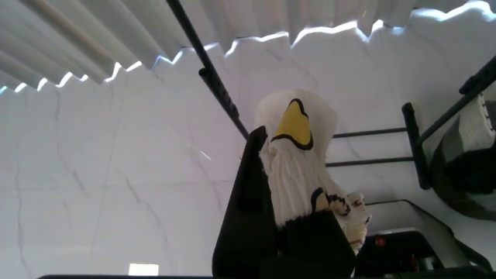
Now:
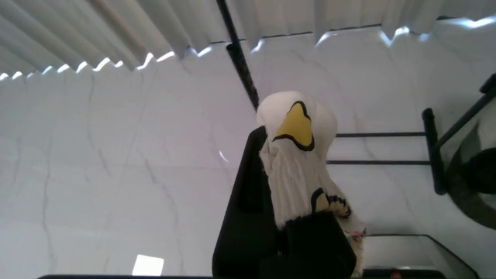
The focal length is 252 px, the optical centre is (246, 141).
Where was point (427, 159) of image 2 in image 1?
[410, 155]
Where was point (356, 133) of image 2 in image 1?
[340, 134]
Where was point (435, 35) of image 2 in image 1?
[410, 28]
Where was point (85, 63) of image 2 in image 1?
[45, 80]
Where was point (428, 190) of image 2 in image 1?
[414, 186]
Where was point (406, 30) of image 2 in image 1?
[381, 24]
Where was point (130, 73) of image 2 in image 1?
[98, 86]
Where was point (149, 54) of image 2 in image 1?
[117, 64]
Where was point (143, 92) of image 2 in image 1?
[115, 106]
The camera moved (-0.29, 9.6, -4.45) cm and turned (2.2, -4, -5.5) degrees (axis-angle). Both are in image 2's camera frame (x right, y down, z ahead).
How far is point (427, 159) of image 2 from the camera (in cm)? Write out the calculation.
Match in image 1: (410, 155)
Lens distortion: small
With the camera's turn undone = (410, 155) rotated by (-2.2, 4, 5.5) degrees = (434, 183)
Disparity in y = 183 - 159 = 24 px
Pixels from centre = 183 - 141 = 42 px
Depth = (focal length * move down - pixels from centre * move ahead) / disparity = (252 * 9.6 - 42 * (-4.45)) / 24 = (2419.2 - (-186.9)) / 24 = 2606.1 / 24 = 108.6 cm
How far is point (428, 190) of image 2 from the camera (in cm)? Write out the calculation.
Match in image 1: (414, 186)
Lens distortion: small
With the camera's turn undone = (414, 186) rotated by (-2.2, 4, 5.5) degrees = (436, 216)
Disparity in y = 216 - 190 = 26 px
Pixels from centre = 216 - 141 = 75 px
Depth = (focal length * move down - pixels from centre * move ahead) / disparity = (252 * 9.6 - 75 * (-4.45)) / 26 = (2419.2 - (-333.75)) / 26 = 2752.95 / 26 = 105.9 cm
